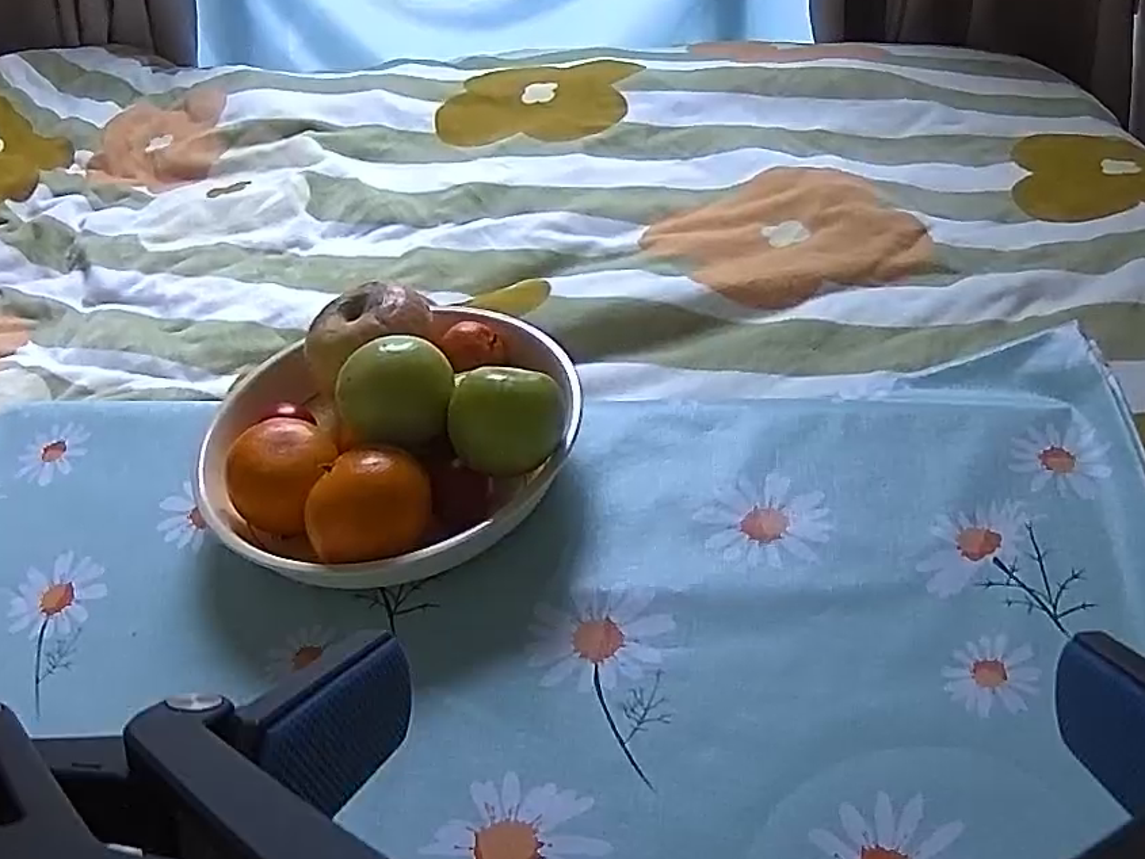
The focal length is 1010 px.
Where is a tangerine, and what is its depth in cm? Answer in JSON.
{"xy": [369, 506], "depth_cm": 40.7}
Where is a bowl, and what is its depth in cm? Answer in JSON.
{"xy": [278, 384], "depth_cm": 51.5}
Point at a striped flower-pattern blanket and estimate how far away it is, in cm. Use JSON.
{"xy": [722, 218], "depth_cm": 104.1}
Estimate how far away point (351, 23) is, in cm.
165.7
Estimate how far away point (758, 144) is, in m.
1.167
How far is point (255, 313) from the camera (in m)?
0.958
